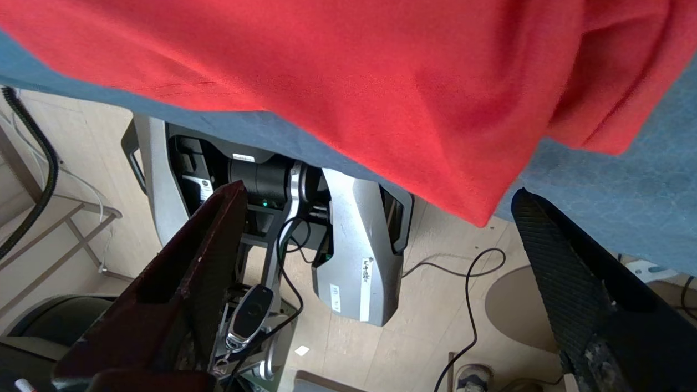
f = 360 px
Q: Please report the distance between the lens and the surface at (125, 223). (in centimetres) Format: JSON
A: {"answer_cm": 133.0}
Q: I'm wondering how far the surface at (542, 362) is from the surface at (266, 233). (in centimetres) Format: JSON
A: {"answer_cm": 101.1}
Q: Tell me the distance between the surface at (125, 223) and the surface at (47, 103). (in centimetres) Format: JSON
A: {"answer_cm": 47.5}
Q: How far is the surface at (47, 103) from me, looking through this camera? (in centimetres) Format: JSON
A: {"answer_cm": 103.4}
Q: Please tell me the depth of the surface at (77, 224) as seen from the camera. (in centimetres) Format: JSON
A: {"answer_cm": 139.4}
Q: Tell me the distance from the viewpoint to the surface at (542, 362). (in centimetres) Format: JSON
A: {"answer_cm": 114.1}
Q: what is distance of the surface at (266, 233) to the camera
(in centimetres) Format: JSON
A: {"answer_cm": 72.1}
